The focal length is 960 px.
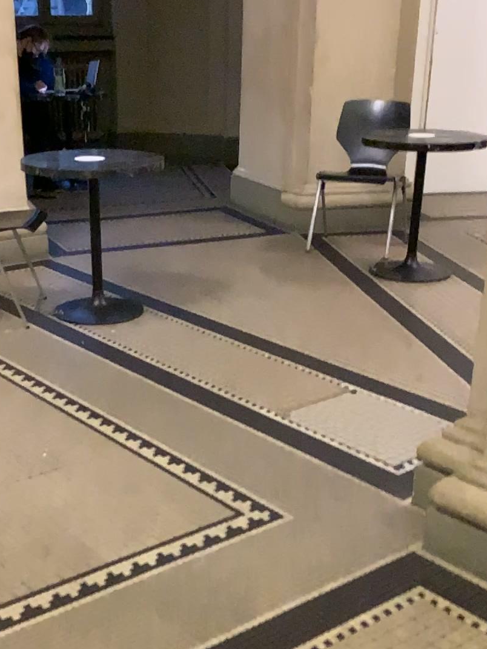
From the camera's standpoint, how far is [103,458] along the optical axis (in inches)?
121

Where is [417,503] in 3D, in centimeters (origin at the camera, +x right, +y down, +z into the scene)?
(49, 50, 270)

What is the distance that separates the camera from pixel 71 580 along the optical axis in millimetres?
2395

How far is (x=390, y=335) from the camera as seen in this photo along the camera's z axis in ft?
14.0

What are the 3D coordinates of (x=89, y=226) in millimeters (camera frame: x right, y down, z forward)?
(-715, -457, 4514)

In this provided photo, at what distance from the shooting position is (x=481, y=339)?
261 centimetres

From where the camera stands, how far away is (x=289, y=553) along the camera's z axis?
2.55 metres

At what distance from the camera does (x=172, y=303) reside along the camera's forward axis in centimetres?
471

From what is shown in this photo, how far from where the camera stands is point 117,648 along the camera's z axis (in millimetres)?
2130

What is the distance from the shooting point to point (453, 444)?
2.61 metres

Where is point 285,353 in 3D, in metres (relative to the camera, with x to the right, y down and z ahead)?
(0.17, 0.12, 4.03)

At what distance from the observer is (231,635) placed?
219 cm

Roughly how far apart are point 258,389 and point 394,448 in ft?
2.23
